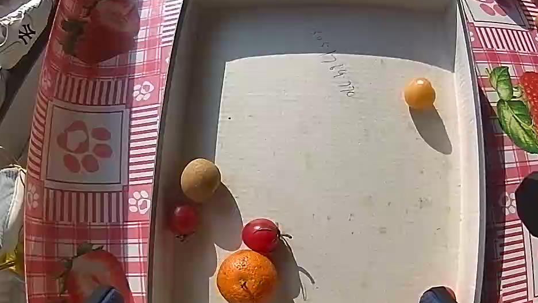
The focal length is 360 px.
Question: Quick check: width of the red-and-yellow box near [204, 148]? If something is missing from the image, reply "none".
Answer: none

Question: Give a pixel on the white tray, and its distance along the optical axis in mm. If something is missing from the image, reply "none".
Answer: [467, 34], 207 mm

